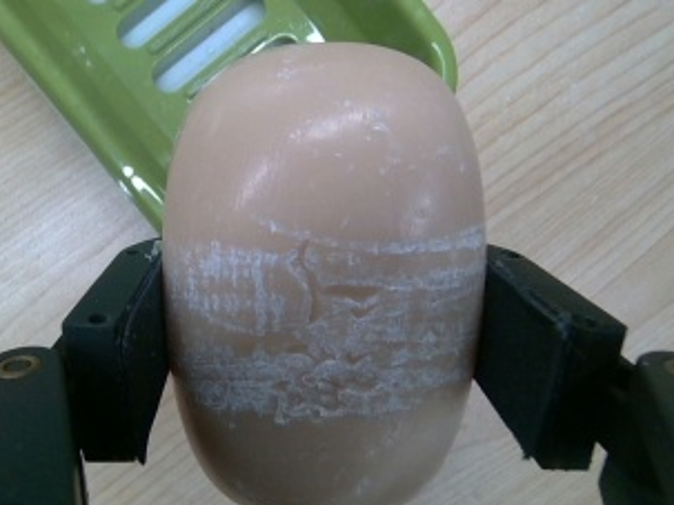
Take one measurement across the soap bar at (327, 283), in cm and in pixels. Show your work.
Real span ≈ 4.9 cm
Edges: (165, 283), (481, 283)
Span in the image = 481 - 165 = 316 px
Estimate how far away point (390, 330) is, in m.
0.07
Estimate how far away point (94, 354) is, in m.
0.06
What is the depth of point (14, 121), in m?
0.16
